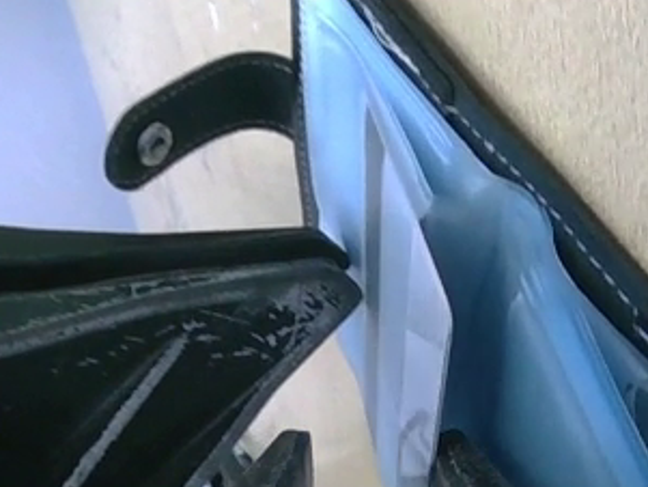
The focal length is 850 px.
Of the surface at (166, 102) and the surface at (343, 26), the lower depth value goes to the surface at (343, 26).
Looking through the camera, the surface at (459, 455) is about 12.2 centimeters away.
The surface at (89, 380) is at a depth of 16.5 centimeters.
